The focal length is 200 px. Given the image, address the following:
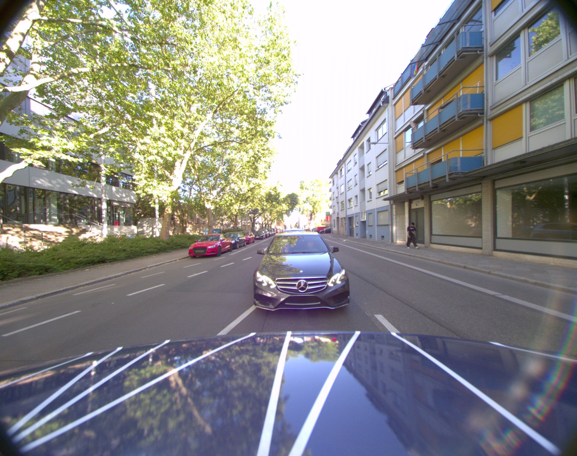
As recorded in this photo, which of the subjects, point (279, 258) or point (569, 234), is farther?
point (569, 234)

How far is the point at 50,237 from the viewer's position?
1338 centimetres

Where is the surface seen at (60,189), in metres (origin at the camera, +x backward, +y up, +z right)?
(-18.84, 3.78, -21.31)

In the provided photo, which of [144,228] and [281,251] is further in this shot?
[144,228]

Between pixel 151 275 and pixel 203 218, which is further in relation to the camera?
pixel 203 218

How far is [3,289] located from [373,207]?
23720 mm

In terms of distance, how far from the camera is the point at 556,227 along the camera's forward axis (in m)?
12.7

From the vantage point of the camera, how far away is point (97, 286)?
686cm

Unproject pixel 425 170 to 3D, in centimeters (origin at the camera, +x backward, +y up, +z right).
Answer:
(-1327, 393, 887)

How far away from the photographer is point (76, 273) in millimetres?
8068

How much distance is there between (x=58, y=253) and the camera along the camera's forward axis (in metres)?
8.64

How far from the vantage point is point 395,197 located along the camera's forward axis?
1503 centimetres

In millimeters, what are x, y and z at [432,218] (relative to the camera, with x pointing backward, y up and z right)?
(-12674, 711, 8938)

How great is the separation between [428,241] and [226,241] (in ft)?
44.1

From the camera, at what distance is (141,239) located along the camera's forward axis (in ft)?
45.3

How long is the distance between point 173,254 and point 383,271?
1338cm

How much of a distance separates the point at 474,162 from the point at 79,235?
25196 millimetres

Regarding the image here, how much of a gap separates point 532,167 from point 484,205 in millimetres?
2213

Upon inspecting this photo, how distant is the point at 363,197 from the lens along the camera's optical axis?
26048mm

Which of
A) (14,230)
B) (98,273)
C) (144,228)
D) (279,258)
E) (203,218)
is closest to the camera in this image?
(279,258)

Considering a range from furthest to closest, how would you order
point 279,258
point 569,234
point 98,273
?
point 569,234, point 98,273, point 279,258

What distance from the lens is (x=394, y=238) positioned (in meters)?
17.2

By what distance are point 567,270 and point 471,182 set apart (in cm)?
487
